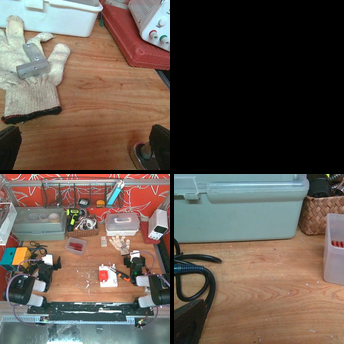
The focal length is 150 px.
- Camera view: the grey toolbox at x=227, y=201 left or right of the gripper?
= left
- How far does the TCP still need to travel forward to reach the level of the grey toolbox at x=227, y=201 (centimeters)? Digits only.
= 18.9
